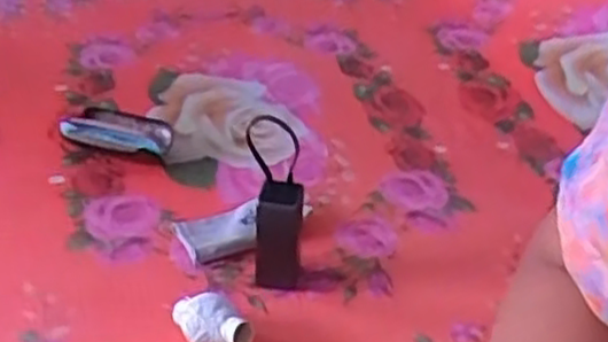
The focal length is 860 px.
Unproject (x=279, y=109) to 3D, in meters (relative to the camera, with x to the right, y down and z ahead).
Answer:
(-0.038, -0.095, 1.341)

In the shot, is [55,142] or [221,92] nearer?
[55,142]

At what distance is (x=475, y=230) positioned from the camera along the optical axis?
1.15m

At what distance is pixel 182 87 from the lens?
1.39 meters

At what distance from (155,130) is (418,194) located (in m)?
0.38

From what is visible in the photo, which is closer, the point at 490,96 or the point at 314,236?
the point at 314,236

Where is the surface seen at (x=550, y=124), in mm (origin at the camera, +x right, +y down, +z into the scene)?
(397, -75, 1404)

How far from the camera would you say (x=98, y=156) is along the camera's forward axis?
120.4 cm

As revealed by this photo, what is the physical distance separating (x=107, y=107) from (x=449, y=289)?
0.58 meters

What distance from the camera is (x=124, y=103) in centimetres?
129.3

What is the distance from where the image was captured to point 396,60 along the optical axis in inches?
60.46

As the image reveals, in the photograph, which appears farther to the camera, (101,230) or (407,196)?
(407,196)

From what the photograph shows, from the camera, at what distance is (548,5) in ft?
5.61

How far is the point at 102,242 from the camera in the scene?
3.537 feet

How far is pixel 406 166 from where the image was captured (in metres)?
1.27

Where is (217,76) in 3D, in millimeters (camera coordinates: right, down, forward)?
(-144, -157, 1439)

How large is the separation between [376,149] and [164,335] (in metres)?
0.49

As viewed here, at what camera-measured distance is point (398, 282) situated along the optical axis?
1.06 m

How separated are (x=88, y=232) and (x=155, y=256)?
9.6cm

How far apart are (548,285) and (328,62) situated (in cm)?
115.5

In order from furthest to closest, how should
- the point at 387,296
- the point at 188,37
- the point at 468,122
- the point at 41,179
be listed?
the point at 188,37 > the point at 468,122 > the point at 41,179 > the point at 387,296

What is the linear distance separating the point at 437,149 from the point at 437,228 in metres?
0.20

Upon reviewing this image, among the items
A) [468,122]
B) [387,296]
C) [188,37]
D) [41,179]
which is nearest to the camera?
[387,296]
